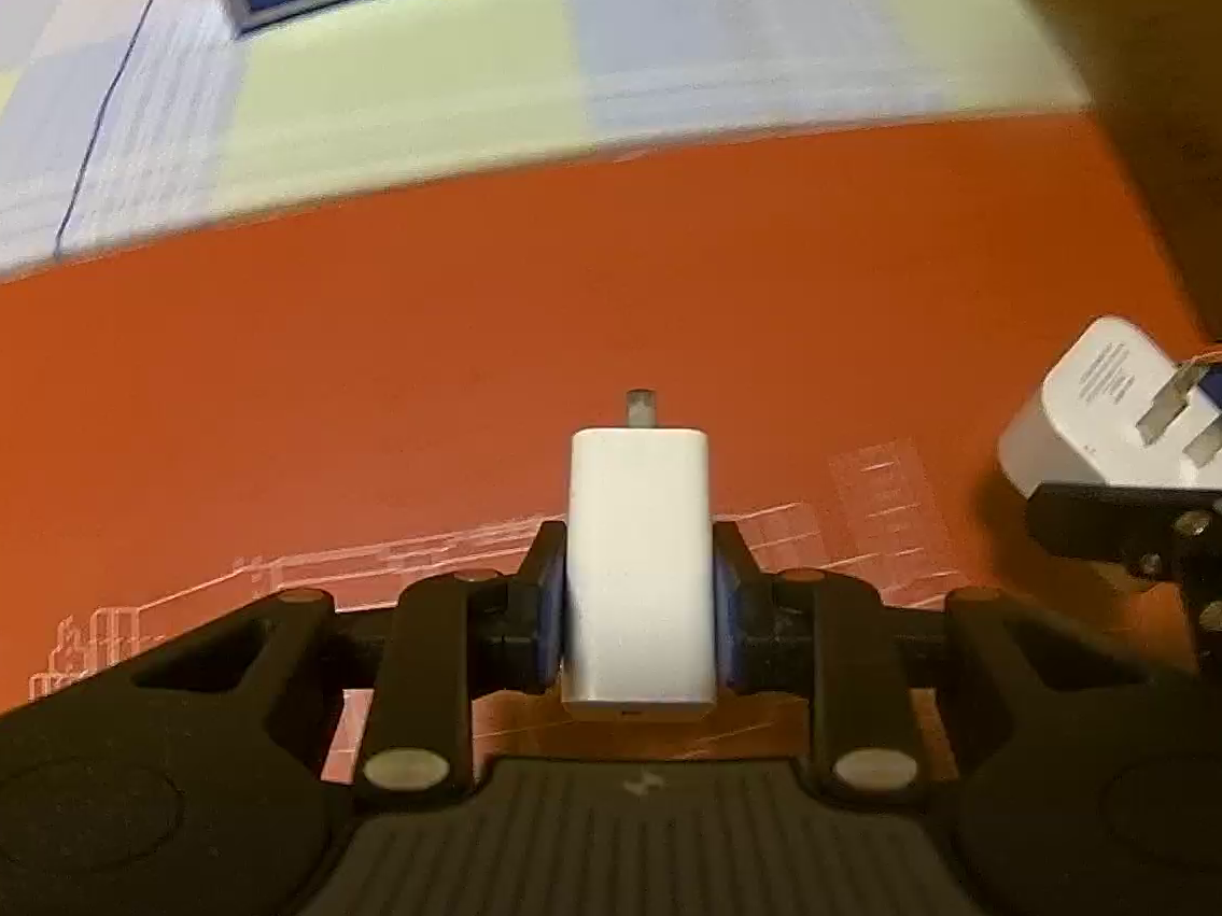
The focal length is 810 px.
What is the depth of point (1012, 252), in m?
0.270
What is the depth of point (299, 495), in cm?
21.4
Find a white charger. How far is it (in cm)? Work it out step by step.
Pixel: (638, 557)
Edge pixels: (566, 553), (712, 553)
Size in the image = 712 − 566 = 146 px
True size ≈ 2.4 cm
Distance = focal length × true size ÷ size in the image = 810 × 2.4 ÷ 146 = 13.3 cm
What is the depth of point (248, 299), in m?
0.249
